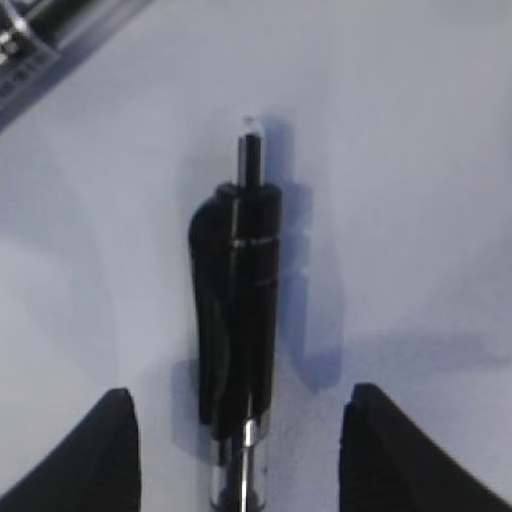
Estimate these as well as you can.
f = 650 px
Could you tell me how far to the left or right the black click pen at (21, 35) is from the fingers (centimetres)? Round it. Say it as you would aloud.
left: three centimetres

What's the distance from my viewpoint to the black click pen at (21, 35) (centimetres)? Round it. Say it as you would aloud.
ten centimetres

